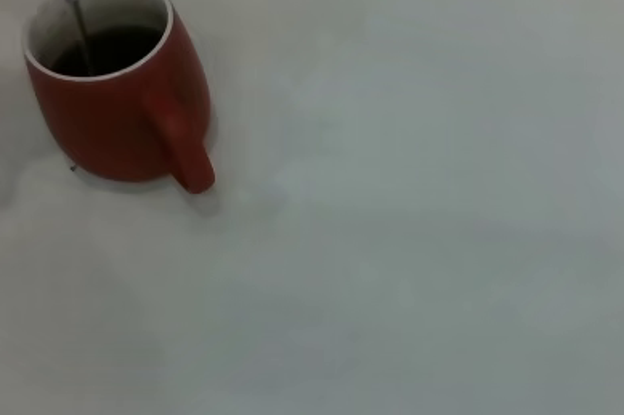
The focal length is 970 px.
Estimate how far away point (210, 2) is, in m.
0.666
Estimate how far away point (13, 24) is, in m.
0.659
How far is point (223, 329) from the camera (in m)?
0.541
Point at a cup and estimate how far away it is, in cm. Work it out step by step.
Position in the image: (121, 114)
Edges: (44, 118), (201, 66)
Apparent size = √((201 - 44)² + (118 - 66)²) = 165 px
Actual size ≈ 9.3 cm
Depth = focal length × actual size / apparent size = 970 × 9.3 / 165 = 54.7 cm
